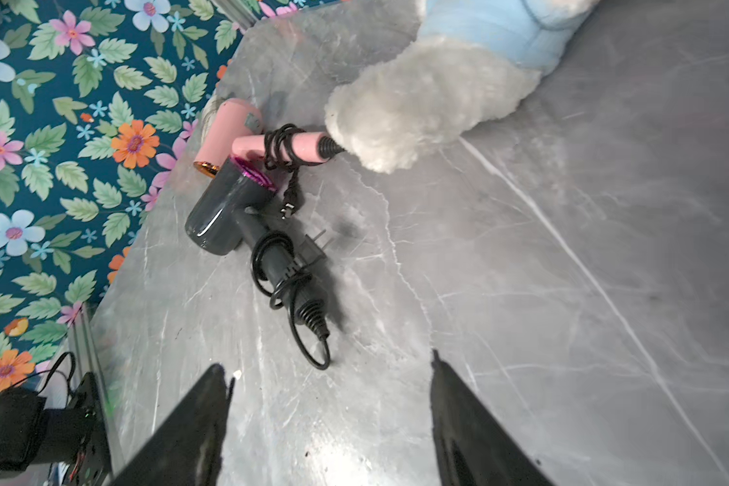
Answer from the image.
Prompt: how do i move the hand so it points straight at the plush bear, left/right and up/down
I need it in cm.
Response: 12.2 centimetres to the right, 8.9 centimetres up

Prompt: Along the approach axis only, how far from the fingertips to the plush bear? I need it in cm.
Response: 18.6 centimetres

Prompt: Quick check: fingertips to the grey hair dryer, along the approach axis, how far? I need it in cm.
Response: 29.2 centimetres

